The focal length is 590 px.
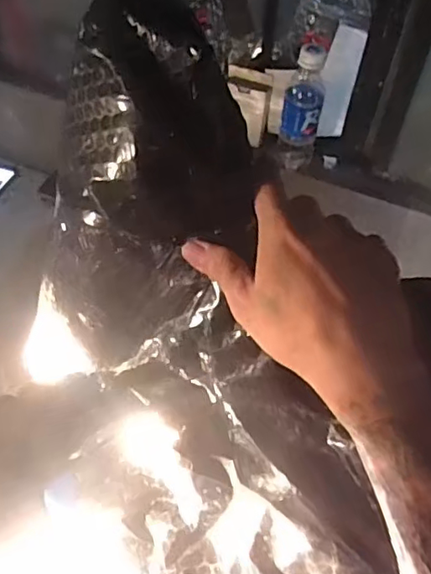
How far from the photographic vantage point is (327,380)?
0.287m

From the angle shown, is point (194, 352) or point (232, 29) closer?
point (194, 352)

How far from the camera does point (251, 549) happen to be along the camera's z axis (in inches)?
16.79

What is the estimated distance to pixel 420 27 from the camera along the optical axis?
65.6 cm

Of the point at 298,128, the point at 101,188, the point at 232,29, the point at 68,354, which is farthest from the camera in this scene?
the point at 232,29

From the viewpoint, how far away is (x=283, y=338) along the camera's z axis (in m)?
0.302

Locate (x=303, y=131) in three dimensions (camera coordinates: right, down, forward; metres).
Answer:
(0.116, -0.205, 0.771)

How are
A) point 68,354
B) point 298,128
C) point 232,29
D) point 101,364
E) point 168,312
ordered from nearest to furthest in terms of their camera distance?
point 168,312, point 101,364, point 68,354, point 298,128, point 232,29

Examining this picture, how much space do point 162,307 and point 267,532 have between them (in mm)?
182

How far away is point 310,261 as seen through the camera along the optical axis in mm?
312

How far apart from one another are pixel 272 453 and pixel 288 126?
507 millimetres

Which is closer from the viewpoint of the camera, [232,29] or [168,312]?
[168,312]

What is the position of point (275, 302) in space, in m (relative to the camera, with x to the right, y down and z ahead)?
(0.031, 0.008, 0.309)

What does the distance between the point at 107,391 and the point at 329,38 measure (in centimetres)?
57.0

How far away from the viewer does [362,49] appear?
0.751 metres

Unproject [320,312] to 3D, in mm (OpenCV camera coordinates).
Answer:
(52, 13, 295)

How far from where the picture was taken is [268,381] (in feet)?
1.199

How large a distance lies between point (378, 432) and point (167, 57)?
9.09 inches

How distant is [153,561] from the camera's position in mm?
463

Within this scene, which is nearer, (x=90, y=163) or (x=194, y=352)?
(x=90, y=163)

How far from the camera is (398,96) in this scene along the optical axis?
2.368 feet

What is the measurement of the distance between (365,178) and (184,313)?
0.524 metres

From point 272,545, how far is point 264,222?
9.49 inches
